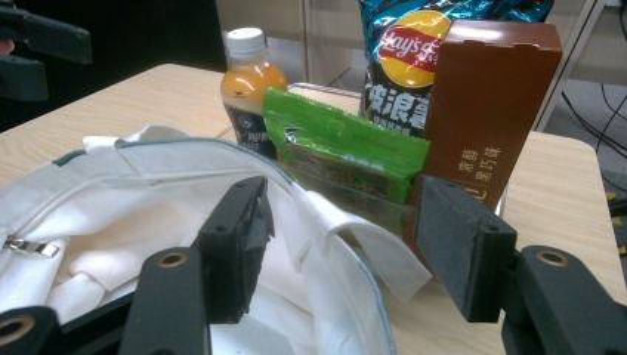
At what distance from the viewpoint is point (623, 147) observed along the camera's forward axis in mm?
1447

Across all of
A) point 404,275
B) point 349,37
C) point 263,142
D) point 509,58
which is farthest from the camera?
point 349,37

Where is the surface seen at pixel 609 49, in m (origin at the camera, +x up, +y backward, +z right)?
(0.468, -1.166, 1.080)

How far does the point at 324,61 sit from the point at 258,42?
1.604m

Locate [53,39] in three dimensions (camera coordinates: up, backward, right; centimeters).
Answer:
(10.0, -23.1, -18.7)

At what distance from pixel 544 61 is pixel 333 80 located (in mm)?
1903

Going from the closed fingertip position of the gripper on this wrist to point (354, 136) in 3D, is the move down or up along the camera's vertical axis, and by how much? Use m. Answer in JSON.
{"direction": "up", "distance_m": 0.033}

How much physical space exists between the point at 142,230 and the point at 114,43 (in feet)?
4.141

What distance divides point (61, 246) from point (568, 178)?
0.506 m

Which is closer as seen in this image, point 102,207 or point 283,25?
point 102,207

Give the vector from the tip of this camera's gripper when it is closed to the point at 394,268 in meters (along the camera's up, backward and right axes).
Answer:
(-0.041, -0.057, 0.034)

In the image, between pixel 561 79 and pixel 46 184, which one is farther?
pixel 561 79

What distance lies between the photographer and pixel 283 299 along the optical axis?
251mm

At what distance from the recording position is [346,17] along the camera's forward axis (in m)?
1.532

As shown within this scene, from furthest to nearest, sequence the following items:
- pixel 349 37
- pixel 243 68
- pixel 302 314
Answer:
pixel 349 37 → pixel 243 68 → pixel 302 314

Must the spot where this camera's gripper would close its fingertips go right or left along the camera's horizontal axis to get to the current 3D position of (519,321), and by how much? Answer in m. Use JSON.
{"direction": "right", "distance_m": 0.032}

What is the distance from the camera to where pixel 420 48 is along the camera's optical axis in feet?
0.797

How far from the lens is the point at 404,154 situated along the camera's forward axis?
0.191 metres

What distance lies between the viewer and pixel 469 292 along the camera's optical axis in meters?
0.071

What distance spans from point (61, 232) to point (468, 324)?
32.0 cm

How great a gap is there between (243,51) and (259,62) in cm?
1.7

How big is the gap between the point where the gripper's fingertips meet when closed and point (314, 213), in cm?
3.1

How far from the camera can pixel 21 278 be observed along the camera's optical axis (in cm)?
22.3

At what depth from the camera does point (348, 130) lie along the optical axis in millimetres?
203

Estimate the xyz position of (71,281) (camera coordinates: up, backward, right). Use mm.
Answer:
(-77, -237, -179)

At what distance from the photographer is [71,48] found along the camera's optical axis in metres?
0.235

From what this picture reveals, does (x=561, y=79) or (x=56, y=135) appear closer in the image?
(x=56, y=135)
